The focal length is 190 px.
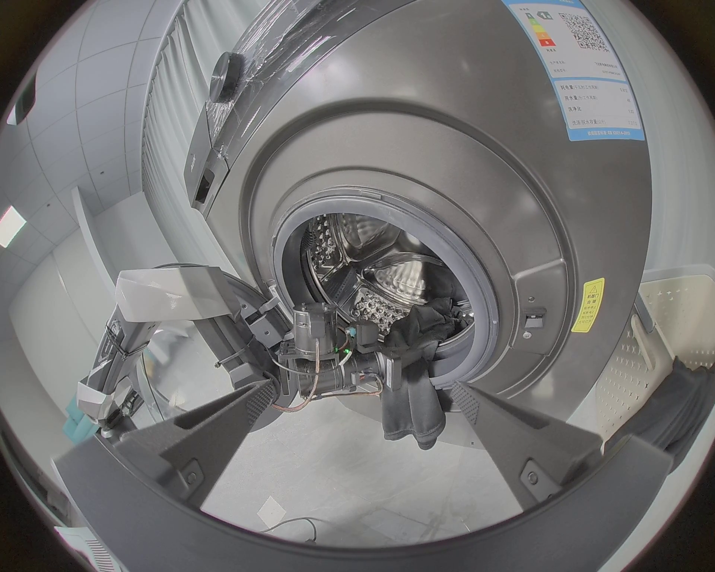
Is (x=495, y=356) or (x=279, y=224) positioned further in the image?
(x=279, y=224)

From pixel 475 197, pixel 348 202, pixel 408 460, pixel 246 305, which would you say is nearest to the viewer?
pixel 475 197

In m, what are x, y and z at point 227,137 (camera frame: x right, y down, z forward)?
(-0.157, -0.176, 0.169)

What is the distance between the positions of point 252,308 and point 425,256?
0.423 meters

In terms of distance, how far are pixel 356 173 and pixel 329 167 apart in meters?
0.028

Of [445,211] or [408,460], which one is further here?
[408,460]

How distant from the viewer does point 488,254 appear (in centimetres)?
13.3

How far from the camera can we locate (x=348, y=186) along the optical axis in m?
0.159

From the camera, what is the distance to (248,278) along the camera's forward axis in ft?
1.239

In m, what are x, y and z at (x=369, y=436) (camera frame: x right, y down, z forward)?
(0.037, 0.481, 0.516)

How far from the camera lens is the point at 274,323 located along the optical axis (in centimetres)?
35.8

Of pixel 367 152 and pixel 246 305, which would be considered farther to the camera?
pixel 246 305

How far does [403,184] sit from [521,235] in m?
0.094

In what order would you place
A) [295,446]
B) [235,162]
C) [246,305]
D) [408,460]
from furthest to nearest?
[295,446]
[408,460]
[246,305]
[235,162]

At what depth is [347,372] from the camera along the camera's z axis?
0.239m

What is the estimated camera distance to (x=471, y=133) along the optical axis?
88 millimetres

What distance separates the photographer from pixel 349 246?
60.5 centimetres

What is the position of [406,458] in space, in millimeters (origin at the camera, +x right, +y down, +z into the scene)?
(134, 482, 415)

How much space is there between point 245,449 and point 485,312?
1.004m

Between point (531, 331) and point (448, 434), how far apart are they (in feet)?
1.249

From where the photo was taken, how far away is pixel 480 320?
16.5cm

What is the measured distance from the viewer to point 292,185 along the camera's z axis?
189 millimetres

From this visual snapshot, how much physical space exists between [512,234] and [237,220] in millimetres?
350
